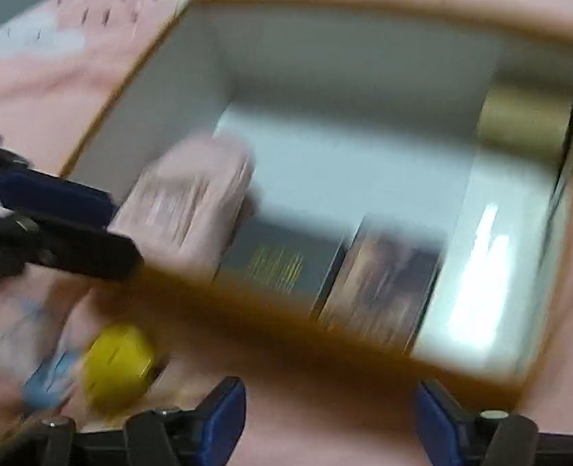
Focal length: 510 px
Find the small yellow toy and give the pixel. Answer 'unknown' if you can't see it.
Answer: (120, 365)
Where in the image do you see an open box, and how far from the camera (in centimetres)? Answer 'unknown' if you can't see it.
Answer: (488, 263), 29cm
